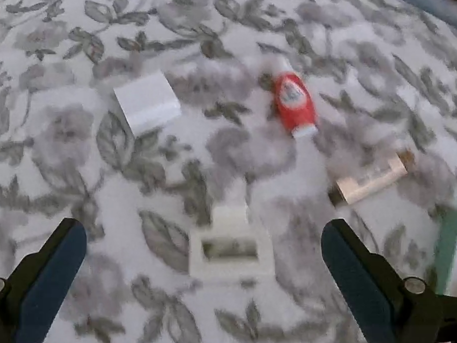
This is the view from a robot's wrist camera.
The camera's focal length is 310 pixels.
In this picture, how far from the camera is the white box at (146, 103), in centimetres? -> 23.1 centimetres.
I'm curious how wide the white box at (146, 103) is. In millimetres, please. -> 43 millimetres.
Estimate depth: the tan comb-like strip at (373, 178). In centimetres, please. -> 20.3 centimetres.
